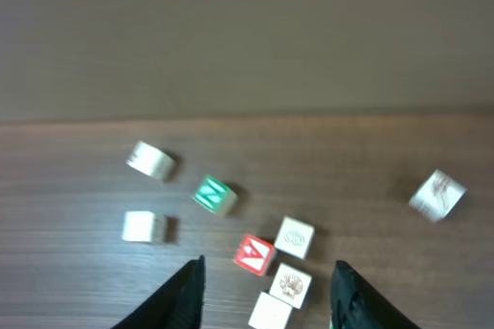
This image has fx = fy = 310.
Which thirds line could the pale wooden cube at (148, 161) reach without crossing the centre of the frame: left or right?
left
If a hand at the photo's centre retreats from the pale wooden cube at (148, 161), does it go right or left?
right
